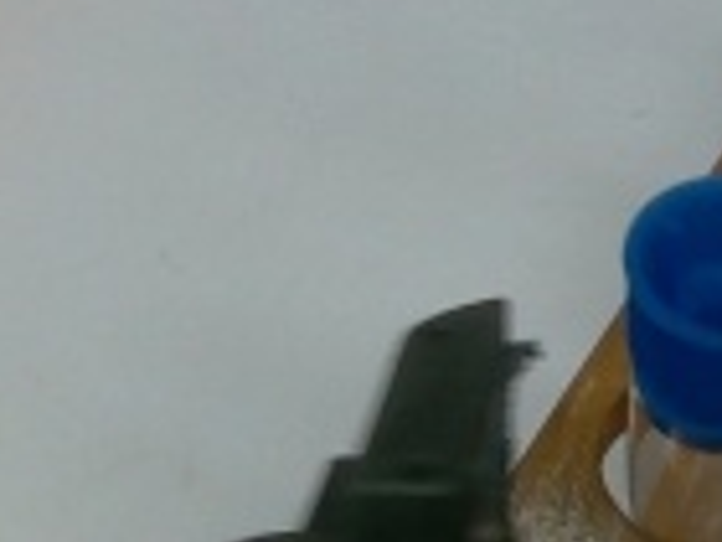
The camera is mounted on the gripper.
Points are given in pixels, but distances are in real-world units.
d(point (188,363), point (255,178)): 0.055 m.
point (631,209) distance from viewpoint: 0.254 m.
Distance (point (244,384), point (368,317)): 0.029 m.
point (255,178) observed depth: 0.277 m.
camera range to point (415,203): 0.264 m.
